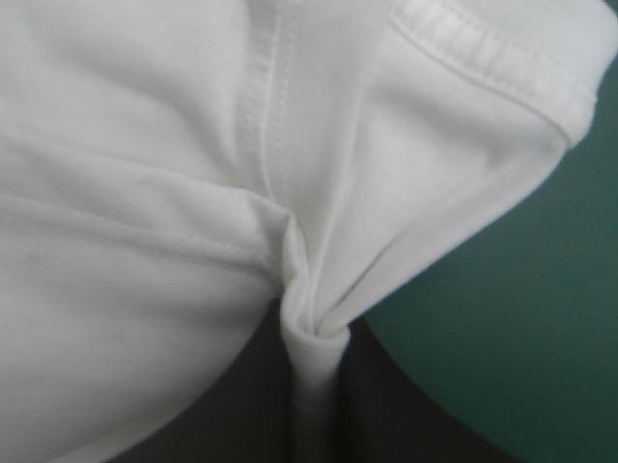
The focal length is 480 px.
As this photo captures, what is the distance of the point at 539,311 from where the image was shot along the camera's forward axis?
0.14 m

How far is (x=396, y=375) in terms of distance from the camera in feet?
0.28

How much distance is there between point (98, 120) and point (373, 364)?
0.312ft

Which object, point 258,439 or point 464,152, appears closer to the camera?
point 258,439

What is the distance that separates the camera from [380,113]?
129 mm

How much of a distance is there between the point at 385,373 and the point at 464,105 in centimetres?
7.6

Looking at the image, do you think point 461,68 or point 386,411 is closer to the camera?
point 386,411

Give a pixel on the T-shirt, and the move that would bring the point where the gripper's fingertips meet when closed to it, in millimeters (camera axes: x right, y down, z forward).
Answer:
[291, 193], offset (-6, -36, 4)

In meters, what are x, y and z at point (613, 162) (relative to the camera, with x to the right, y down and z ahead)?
(0.090, -0.014, 0.141)

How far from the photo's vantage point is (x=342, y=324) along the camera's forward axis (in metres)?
0.10

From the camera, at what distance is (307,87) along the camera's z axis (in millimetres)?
129

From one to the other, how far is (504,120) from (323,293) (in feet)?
0.22

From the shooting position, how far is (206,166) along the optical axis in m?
0.13

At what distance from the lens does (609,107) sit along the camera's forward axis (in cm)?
14.0

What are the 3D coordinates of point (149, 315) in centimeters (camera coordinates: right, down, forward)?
(-4.1, 2.8, 12.5)

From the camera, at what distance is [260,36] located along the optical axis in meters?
0.13

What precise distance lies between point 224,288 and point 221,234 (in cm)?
1.4
